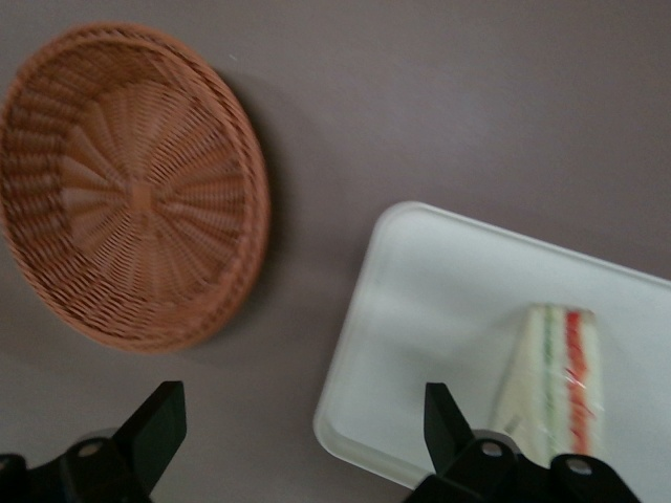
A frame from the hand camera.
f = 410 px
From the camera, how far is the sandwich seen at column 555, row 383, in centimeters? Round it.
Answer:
30 centimeters
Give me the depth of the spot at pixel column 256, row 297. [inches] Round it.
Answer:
16 inches
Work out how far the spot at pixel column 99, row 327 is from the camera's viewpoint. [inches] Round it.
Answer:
16 inches
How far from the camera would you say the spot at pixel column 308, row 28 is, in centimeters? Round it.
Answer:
35 centimeters
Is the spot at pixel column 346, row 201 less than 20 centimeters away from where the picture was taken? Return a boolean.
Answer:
false
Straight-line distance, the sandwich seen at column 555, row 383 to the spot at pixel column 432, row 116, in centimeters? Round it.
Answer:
23 centimeters
